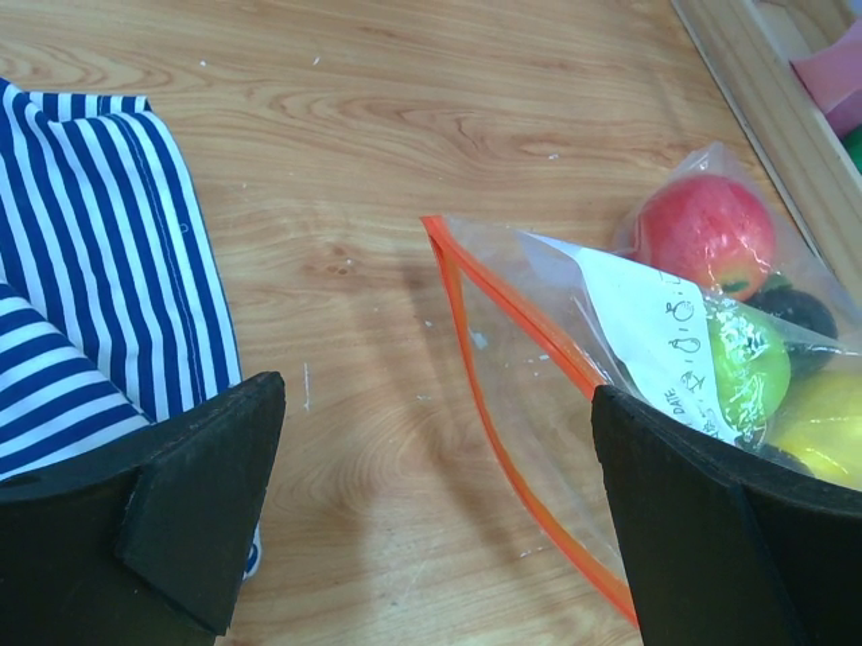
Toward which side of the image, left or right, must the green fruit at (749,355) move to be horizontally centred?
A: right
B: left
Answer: B
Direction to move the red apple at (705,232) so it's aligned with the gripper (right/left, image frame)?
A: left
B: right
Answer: A
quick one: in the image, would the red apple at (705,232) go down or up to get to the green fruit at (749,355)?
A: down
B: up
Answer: A
